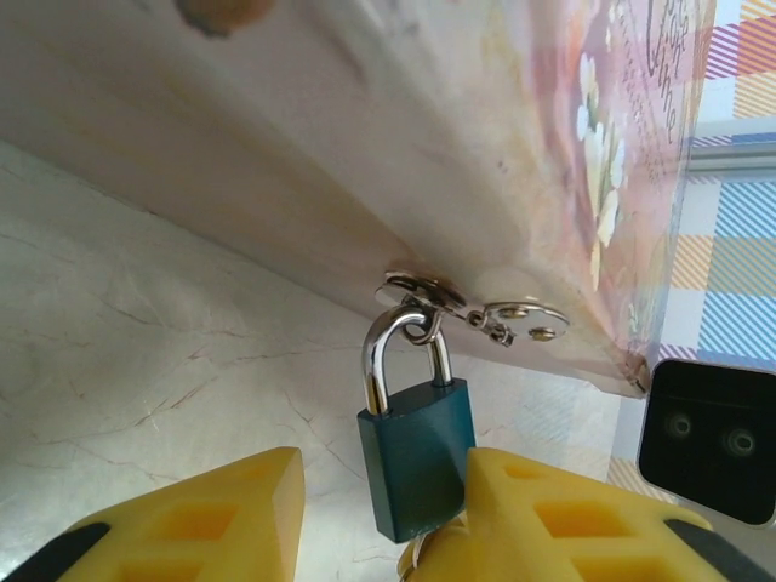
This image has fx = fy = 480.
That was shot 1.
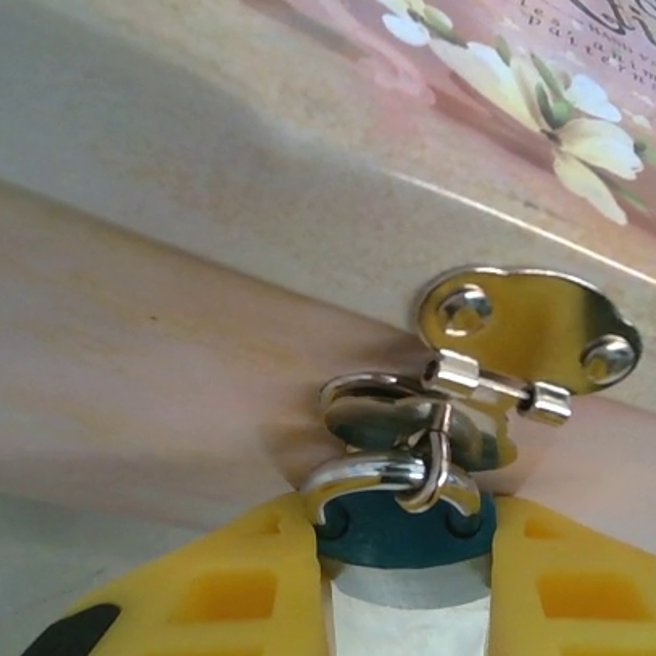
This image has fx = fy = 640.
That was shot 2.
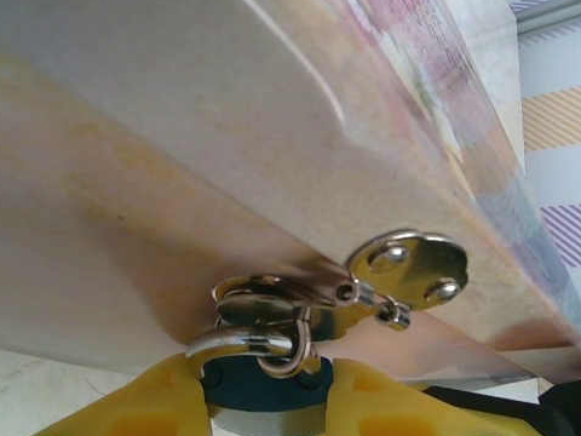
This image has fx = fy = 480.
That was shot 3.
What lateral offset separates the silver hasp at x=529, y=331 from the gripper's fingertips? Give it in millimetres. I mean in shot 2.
right 12 millimeters
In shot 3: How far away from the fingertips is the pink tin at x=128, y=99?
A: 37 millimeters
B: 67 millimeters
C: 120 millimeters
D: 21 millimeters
B
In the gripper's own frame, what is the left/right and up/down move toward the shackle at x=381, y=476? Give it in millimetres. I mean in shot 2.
left 3 millimeters, then up 19 millimeters
